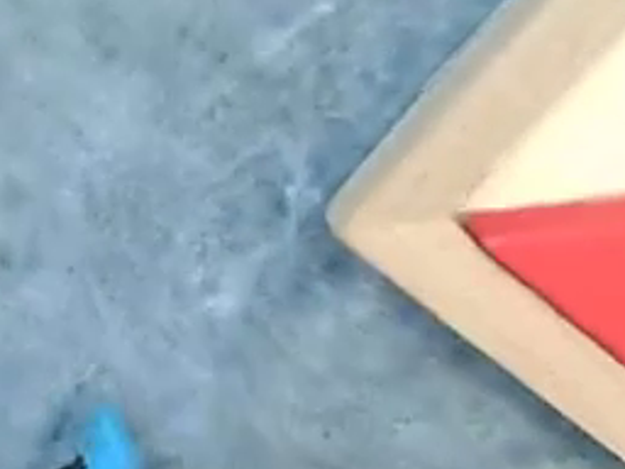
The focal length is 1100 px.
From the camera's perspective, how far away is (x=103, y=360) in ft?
0.470

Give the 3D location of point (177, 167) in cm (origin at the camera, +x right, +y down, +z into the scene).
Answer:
(-1.6, -0.8, 13.5)

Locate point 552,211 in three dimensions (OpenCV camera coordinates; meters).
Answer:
(0.029, -0.003, 0.139)

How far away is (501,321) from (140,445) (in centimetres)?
5.1

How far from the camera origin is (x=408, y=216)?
13.2 cm

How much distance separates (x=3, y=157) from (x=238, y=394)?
45 millimetres

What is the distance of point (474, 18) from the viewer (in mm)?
134

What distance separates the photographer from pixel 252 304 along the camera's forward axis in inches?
5.65

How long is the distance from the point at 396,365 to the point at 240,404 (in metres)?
0.022

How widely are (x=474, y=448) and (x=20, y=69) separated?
8.1 cm

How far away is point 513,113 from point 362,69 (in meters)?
0.018

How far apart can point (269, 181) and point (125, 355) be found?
3.0 centimetres

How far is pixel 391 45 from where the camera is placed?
134mm

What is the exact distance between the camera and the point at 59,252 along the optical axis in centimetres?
13.7

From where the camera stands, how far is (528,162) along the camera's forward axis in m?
0.139

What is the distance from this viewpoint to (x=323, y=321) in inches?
5.75

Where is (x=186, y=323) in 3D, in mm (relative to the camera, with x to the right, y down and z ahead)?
(-16, 12, 143)

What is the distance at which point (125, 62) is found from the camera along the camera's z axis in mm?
129
